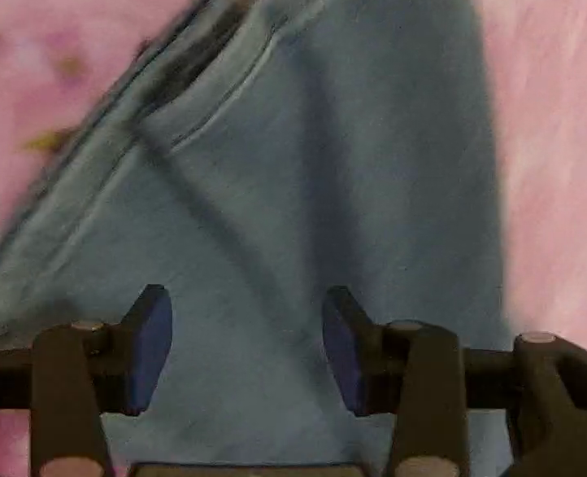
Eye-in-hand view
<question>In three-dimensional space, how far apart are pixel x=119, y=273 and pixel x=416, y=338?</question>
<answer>About 11.3 cm.</answer>
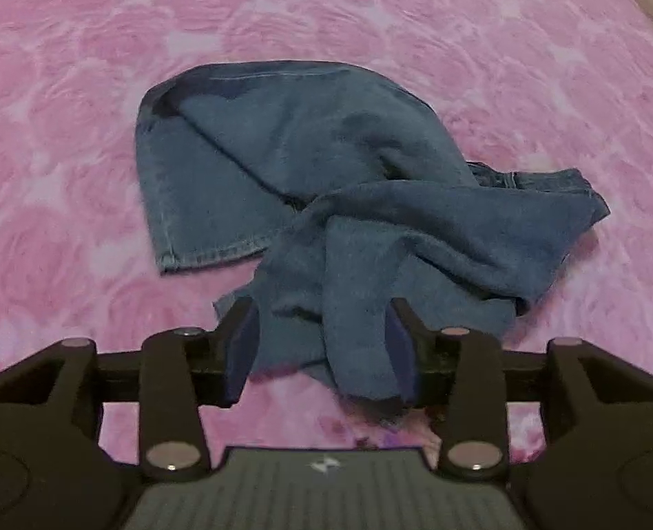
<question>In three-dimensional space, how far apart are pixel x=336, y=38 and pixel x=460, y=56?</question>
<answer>About 18.4 cm.</answer>
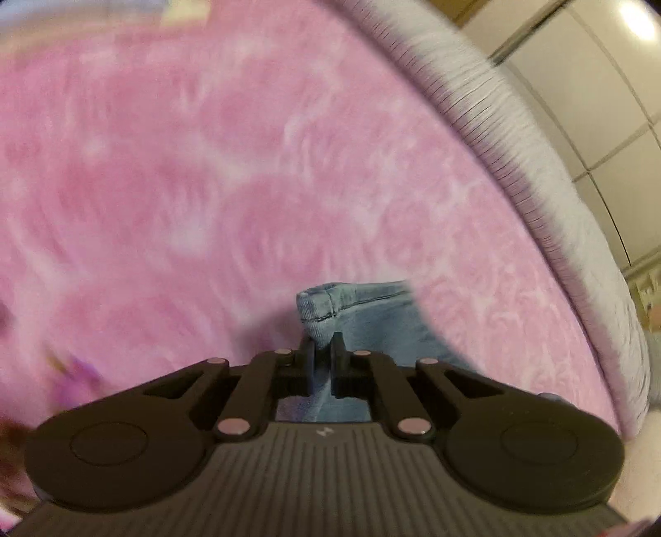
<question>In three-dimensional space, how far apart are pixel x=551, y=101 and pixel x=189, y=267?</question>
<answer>About 190.8 cm.</answer>
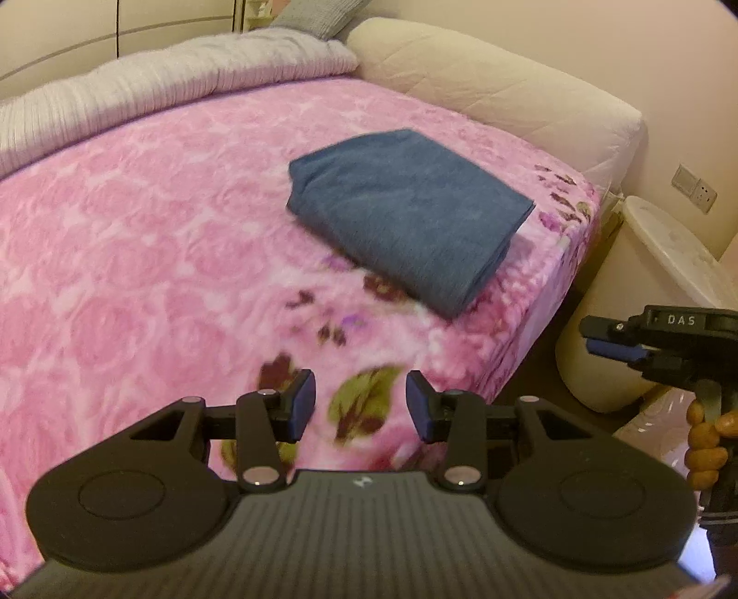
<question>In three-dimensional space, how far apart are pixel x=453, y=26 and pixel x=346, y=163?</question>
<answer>About 101.9 cm.</answer>
